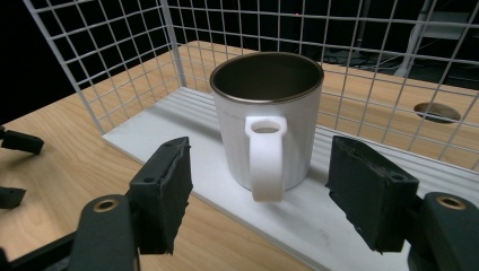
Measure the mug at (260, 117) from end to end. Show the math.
Actual size ≈ 12.5 cm
Edges: (249, 189), (271, 52)
Size in pixels = √((271 − 249)² + (189 − 52)²) = 139 px
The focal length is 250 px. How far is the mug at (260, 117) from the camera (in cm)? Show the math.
Depth = focal length × actual size ÷ size in pixels = 250 × 12.5 ÷ 139 = 22.5 cm
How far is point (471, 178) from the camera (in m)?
0.216
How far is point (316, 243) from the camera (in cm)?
18.5
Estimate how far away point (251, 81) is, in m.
0.231
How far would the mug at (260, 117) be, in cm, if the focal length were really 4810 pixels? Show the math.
Depth = focal length × actual size ÷ size in pixels = 4810 × 12.5 ÷ 139 = 432.6 cm
